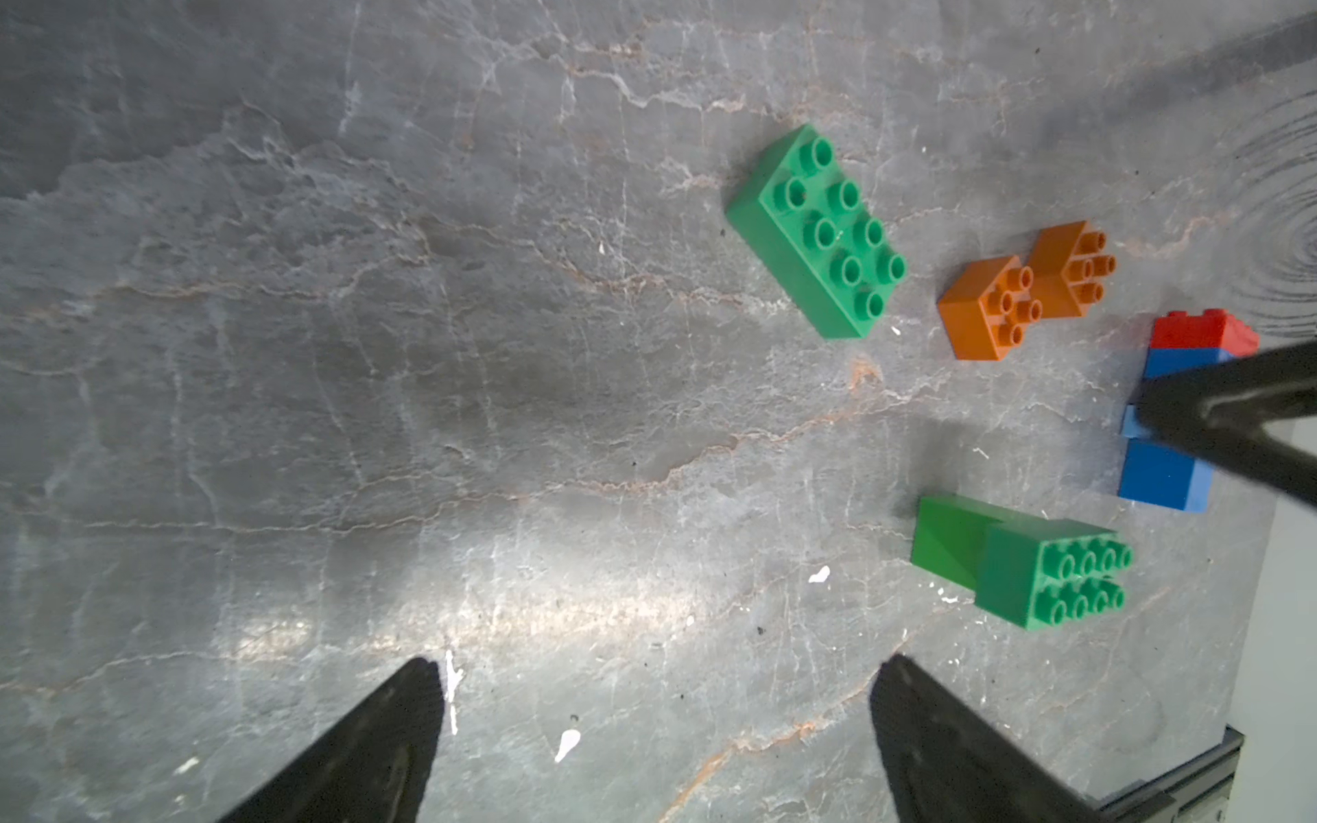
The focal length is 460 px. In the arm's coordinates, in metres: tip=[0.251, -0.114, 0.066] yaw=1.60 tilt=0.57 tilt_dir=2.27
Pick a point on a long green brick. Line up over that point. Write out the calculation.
Long green brick: pixel (798, 212)
Spot straight below the gripper: (570, 562)
Error right in the picture ≈ 0.068 m
Error up in the picture ≈ 0.103 m
Picture right, in the arm's axes = (cos(yaw), sin(yaw)) = (cos(1.60), sin(1.60)) = (-0.029, 1.000)
Picture up, in the arm's axes = (-sin(yaw), cos(yaw)) = (-1.000, -0.029)
Move = error right × picture right + error up × picture up = 0.068 × (-0.029, 1.000) + 0.103 × (-1.000, -0.029) = (-0.105, 0.065) m
Goal = tip + move = (0.251, -0.114) + (-0.105, 0.065) = (0.146, -0.049) m
Distance to move = √((-0.105)² + 0.065²) = 0.123 m
Lined up before the move (within 0.02 m)? 0.123 ≥ 0.02, so no
